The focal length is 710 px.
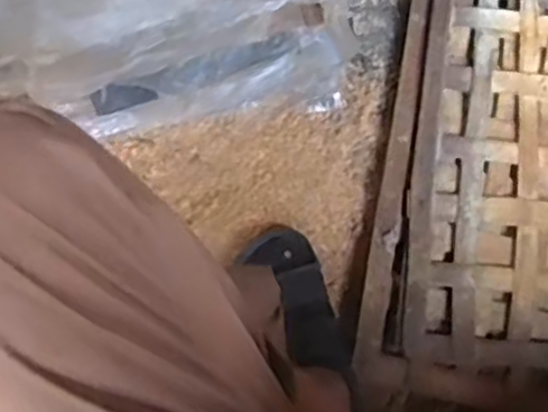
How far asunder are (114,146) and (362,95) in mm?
303

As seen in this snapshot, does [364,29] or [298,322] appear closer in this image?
[298,322]

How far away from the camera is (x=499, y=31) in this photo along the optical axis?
871mm

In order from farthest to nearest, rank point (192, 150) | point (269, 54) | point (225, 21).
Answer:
point (192, 150) → point (269, 54) → point (225, 21)

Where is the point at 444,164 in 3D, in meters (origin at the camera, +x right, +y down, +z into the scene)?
(0.199, -0.049, 0.824)

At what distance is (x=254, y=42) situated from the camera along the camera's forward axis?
704mm

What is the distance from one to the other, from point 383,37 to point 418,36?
47mm

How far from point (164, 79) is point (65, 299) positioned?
0.375 metres

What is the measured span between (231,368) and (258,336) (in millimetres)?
106

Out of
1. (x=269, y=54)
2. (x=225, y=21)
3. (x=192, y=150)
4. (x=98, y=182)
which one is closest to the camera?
(x=98, y=182)

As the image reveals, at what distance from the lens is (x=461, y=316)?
786 mm

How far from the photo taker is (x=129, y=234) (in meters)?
0.412

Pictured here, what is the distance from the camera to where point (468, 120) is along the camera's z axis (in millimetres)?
839

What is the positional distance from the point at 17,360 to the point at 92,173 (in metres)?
0.102

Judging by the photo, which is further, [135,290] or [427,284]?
[427,284]

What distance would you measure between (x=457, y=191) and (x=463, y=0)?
0.255 m

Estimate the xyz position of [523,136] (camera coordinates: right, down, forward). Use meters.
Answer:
(0.299, -0.083, 0.836)

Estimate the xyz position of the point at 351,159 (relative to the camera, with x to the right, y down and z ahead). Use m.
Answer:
(0.093, -0.056, 0.852)

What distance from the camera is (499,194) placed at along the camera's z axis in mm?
822

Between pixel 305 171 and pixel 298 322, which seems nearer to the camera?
pixel 298 322

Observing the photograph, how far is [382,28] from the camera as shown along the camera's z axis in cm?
90.2

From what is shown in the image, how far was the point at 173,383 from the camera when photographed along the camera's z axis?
0.433m

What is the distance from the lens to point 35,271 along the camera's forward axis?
0.380m
